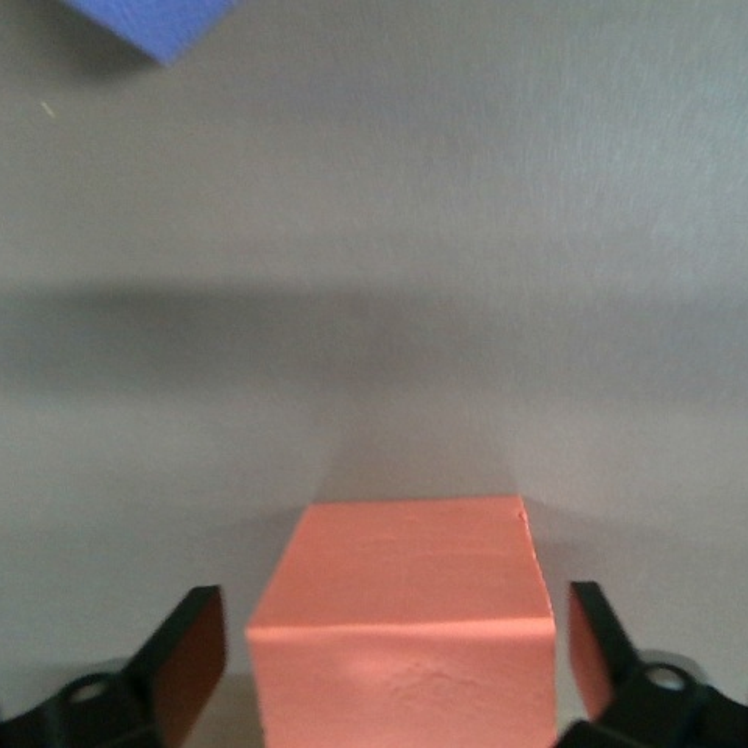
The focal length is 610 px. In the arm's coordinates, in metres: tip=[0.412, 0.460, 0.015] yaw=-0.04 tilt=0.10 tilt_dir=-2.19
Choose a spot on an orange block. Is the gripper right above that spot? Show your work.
Orange block: pixel (402, 624)
Going straight down, the gripper lands at: (397, 595)
Offset right in the image ~ 0.006 m
Offset up in the image ~ 0.020 m, after correcting for the viewing angle (in raw pixels, the point is below the landing spot)
Image right, in the arm's axes = (cos(yaw), sin(yaw)) = (cos(-0.04), sin(-0.04)) = (0.999, -0.040)
Image up, in the arm's axes = (-sin(yaw), cos(yaw)) = (0.040, 0.999)
Move = offset right * image right + offset up * image up = 0.006 * (0.999, -0.040) + 0.020 * (0.040, 0.999) = (0.007, 0.020) m
Target = tip + move = (0.412, 0.460) + (0.007, 0.020) = (0.419, 0.480) m
Length of the move = sqrt(0.007**2 + 0.020**2) = 0.021 m
Lined up (within 0.02 m)? 0.021 >= 0.02, so no
